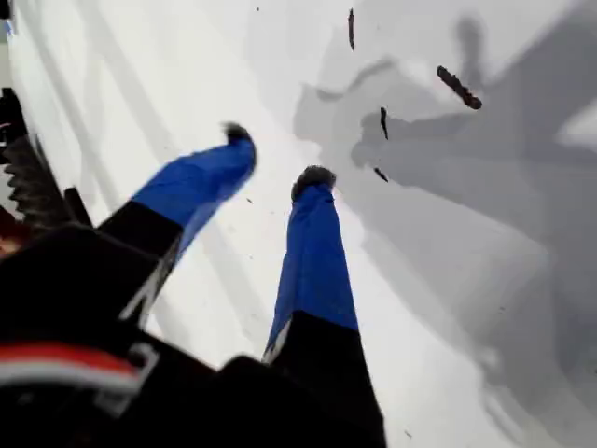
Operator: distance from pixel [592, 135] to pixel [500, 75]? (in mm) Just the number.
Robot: 25
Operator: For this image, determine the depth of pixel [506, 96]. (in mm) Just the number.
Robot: 112
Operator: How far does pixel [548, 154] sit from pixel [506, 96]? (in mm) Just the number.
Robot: 17
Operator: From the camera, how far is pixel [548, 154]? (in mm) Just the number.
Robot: 109
